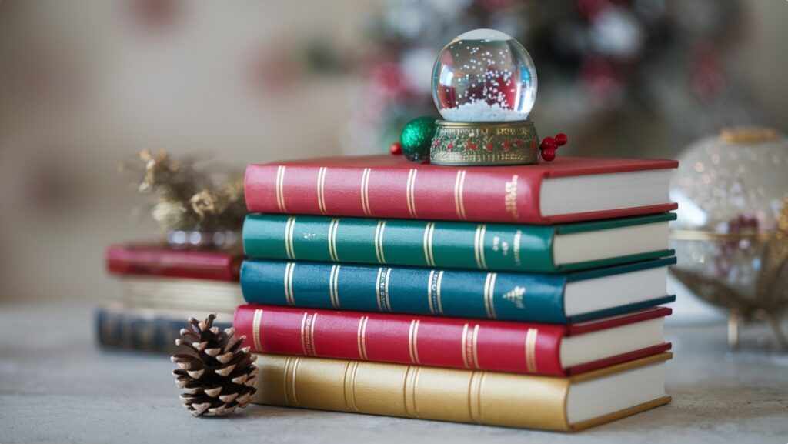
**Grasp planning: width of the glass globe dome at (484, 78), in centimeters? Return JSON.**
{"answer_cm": 6.2}

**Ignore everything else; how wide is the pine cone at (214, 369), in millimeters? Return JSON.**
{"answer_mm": 50}

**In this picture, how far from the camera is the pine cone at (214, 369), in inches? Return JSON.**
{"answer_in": 38.4}

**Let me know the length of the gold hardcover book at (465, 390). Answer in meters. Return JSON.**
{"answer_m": 0.238}

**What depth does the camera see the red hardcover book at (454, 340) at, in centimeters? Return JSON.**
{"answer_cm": 94.5}

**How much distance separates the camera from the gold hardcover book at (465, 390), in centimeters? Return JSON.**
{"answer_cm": 94.6}

